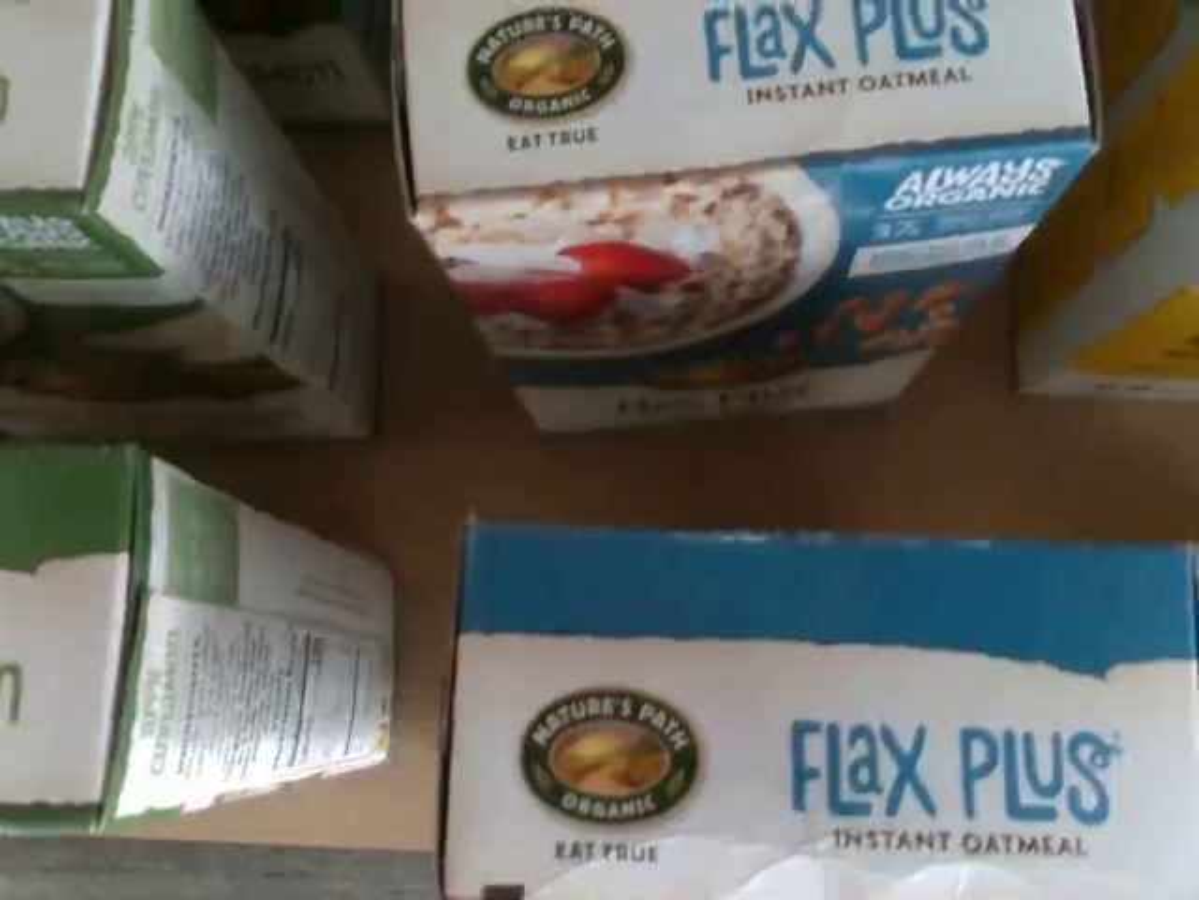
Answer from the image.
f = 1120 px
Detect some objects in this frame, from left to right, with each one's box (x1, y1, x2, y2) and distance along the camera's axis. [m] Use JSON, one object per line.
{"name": "green white box", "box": [0, 446, 393, 832], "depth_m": 0.206}
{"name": "green white box", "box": [0, 0, 378, 439], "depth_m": 0.240}
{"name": "green white box", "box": [204, 0, 393, 124], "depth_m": 0.373}
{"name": "blue oatmeal box", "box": [403, 0, 1096, 431], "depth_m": 0.210}
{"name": "blue oatmeal box", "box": [444, 527, 1199, 900], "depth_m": 0.185}
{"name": "yellow box", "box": [1012, 0, 1199, 399], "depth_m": 0.322}

